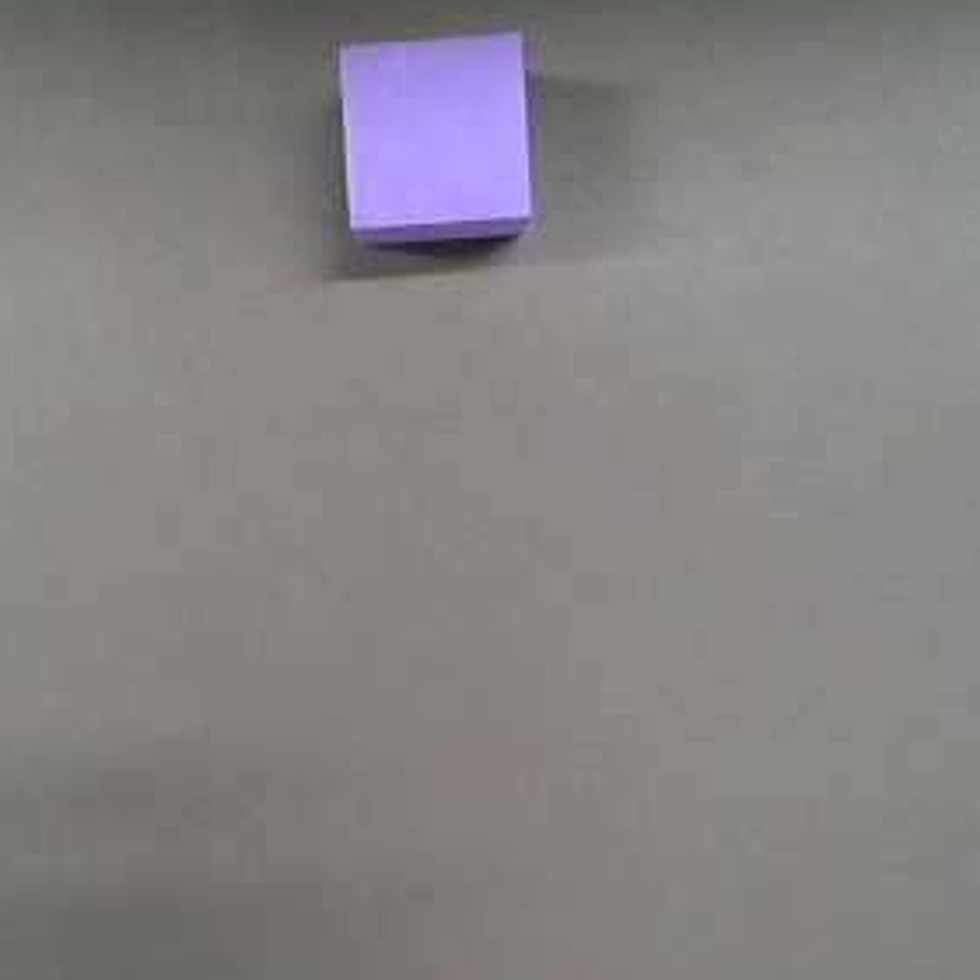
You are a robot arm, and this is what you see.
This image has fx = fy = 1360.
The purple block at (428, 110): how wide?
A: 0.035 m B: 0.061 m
B
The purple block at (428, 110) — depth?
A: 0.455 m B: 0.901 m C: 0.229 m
A
